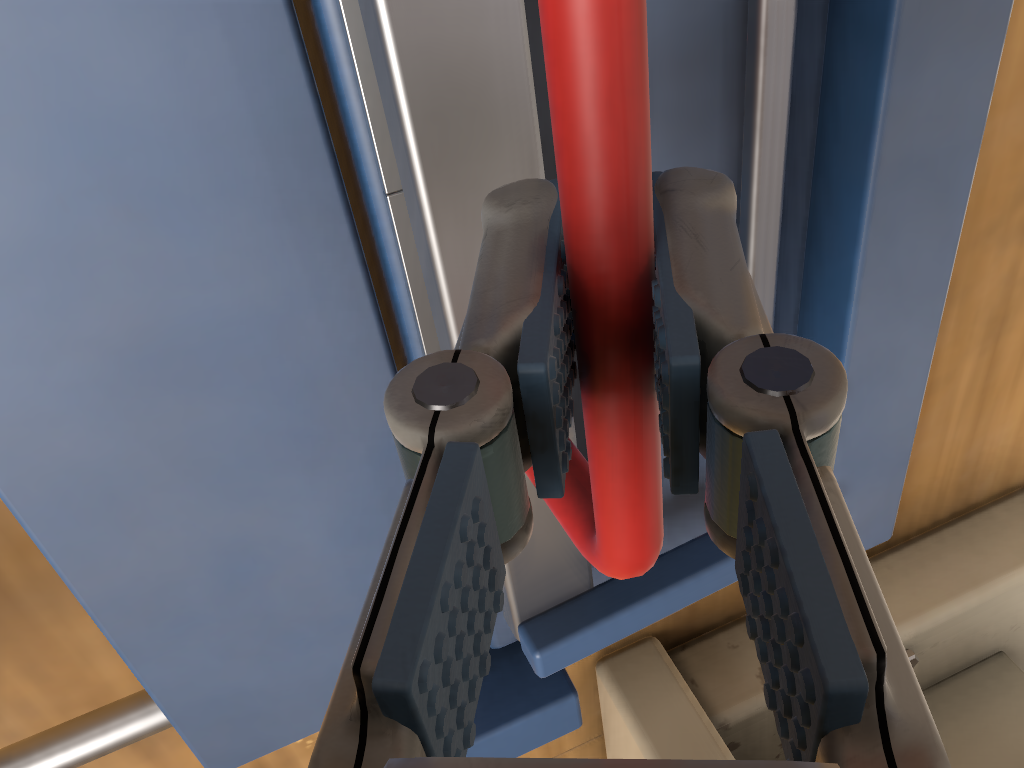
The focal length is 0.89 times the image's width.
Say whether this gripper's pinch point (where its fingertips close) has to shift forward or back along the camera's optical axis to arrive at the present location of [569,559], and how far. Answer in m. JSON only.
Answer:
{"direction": "forward", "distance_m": 0.093}

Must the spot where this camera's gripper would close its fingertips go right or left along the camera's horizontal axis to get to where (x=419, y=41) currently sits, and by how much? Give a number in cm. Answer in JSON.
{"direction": "left", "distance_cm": 2.8}

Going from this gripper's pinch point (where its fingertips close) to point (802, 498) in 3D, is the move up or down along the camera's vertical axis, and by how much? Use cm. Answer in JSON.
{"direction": "down", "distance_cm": 2.4}

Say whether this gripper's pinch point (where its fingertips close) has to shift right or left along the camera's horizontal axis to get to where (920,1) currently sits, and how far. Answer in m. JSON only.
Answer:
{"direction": "right", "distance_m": 0.061}

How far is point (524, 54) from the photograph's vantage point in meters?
0.14

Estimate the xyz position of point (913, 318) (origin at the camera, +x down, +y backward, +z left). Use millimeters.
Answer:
(-16, -223, -98)

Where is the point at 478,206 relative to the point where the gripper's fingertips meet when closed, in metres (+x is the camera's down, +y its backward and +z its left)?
(-0.018, -0.023, 0.020)

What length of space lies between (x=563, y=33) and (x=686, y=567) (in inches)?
6.65

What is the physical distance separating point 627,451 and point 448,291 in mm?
47

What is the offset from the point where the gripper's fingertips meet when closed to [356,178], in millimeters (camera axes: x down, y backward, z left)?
(-26, -38, 44)

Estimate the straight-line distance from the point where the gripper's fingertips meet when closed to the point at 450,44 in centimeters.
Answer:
4.6

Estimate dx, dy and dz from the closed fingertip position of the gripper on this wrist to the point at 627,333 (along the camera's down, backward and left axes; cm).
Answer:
(0.6, 1.0, -0.1)

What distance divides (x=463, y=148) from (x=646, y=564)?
0.08 m

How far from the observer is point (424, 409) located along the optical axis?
0.10 m

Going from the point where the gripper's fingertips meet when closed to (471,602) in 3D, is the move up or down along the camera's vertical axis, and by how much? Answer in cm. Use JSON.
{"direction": "down", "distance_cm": 3.6}

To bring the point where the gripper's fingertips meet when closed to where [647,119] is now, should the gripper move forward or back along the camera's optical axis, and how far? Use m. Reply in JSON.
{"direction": "back", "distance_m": 0.027}

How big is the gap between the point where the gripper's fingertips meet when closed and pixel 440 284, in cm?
4.0

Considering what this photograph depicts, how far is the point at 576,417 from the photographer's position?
0.23 meters

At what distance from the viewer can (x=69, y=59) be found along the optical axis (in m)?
0.14

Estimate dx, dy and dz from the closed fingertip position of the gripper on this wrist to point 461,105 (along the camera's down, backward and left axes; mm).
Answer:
(-31, -11, 23)
